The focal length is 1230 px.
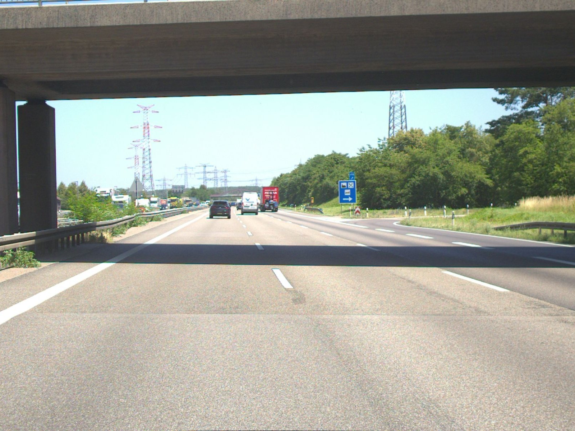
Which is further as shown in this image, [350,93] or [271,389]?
[350,93]

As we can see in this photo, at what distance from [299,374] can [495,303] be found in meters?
9.16

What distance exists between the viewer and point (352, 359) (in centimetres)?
1210

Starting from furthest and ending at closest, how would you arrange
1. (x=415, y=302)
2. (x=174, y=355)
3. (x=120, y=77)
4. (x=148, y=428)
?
(x=120, y=77), (x=415, y=302), (x=174, y=355), (x=148, y=428)

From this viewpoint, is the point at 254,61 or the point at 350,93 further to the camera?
the point at 350,93

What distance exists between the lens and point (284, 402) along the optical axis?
30.7 ft

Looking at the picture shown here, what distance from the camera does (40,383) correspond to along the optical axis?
10.3 meters

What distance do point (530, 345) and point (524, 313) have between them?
4.29 m

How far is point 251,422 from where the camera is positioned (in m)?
8.55

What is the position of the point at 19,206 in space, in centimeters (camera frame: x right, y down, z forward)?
(-682, -23, 3118)

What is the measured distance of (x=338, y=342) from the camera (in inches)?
532

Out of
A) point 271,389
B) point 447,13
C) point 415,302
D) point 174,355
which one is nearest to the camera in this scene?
point 271,389

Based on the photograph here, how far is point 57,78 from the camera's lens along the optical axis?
3146 centimetres

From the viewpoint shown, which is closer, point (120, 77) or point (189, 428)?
point (189, 428)

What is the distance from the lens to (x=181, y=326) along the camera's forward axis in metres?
15.0

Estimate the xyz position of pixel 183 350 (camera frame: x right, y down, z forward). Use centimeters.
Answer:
(-107, 138, 1268)

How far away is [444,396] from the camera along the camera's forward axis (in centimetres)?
991

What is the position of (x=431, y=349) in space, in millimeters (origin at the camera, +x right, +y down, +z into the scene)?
(1519, 1401, 12996)

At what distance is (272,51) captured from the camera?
99.2 ft

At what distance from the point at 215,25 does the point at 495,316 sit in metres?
13.3

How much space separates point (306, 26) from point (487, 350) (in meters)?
17.0

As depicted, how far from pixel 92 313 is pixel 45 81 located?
55.4 feet

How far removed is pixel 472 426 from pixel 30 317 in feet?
28.9
